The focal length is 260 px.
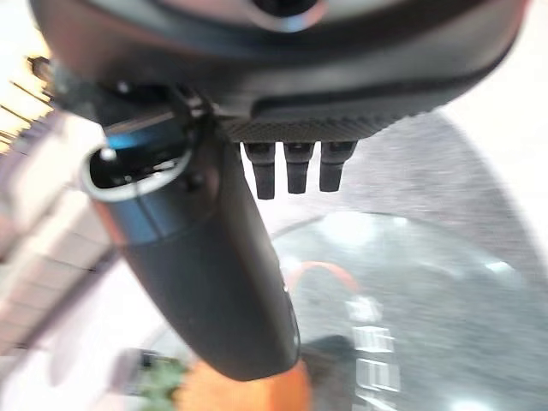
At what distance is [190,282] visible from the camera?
6.4 centimetres

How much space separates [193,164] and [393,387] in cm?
25.8

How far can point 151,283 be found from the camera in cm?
6.5

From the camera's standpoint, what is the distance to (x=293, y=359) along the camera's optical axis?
4.11 inches

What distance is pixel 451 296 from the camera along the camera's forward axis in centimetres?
21.8

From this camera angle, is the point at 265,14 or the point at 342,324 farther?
the point at 342,324

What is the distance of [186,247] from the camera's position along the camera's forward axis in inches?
2.27

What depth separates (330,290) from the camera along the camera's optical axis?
30.3 centimetres

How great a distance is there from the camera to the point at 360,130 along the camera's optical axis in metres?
0.07

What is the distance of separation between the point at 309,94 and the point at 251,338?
0.237ft

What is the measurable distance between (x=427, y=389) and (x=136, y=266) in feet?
0.80

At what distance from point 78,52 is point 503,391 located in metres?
0.27

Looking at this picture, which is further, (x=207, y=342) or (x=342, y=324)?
(x=342, y=324)

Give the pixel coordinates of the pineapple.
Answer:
(256, 389)

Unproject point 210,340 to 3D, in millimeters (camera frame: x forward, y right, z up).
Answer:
(78, -19, -39)

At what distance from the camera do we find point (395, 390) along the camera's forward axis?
21.7 centimetres

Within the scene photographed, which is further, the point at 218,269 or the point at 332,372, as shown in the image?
the point at 332,372

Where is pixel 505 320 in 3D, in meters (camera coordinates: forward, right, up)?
(0.187, 0.170, -0.079)
